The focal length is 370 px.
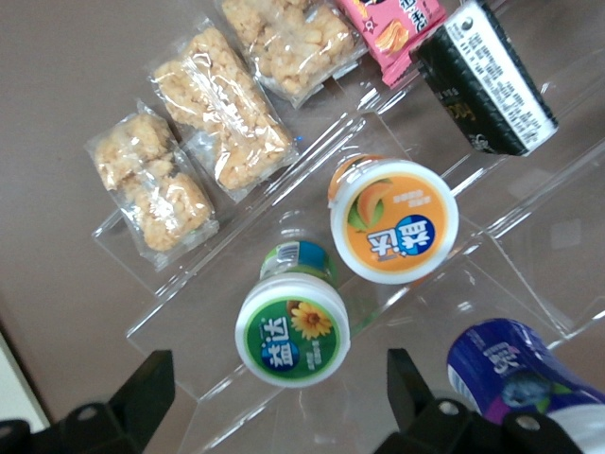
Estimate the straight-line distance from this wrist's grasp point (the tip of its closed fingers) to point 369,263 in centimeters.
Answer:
5.4

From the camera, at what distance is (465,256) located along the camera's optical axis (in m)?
0.332

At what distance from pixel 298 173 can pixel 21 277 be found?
29.4 cm

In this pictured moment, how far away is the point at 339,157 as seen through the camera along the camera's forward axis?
0.311m

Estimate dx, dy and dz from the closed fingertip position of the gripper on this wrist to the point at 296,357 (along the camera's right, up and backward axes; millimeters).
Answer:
(5, -9, -21)

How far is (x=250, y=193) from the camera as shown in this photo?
1.042 feet

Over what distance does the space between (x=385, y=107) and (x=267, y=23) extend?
113 millimetres

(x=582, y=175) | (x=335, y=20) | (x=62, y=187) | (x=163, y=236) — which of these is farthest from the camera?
(x=62, y=187)

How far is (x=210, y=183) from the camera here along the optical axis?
12.32 inches

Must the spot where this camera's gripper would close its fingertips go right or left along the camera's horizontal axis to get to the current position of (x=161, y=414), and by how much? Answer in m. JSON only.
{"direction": "left", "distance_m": 0.042}

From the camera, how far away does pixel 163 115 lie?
0.314 m

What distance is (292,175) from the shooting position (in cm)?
31.5

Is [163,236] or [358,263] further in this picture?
[163,236]

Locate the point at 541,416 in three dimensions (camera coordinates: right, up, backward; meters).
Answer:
(0.058, -0.047, -0.089)

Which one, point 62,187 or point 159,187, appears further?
point 62,187

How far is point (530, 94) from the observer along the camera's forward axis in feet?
0.552

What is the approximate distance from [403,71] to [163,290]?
28.6cm

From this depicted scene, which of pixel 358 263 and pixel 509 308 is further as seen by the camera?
pixel 509 308

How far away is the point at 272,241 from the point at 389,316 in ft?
0.436

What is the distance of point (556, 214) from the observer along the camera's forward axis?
320 mm

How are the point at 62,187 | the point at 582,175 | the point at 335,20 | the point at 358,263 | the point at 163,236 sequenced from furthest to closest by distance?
the point at 62,187, the point at 582,175, the point at 163,236, the point at 335,20, the point at 358,263

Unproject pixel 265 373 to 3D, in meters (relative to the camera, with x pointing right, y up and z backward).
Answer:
(-0.020, -0.071, -0.178)

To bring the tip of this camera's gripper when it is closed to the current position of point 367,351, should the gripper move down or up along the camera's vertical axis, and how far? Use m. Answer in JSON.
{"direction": "down", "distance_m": 0.069}

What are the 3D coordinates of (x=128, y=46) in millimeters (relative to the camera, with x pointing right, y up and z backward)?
(-149, 151, -302)

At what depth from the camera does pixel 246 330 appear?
0.567 feet

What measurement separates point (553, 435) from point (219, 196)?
27.8cm

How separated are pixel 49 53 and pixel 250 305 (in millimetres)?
297
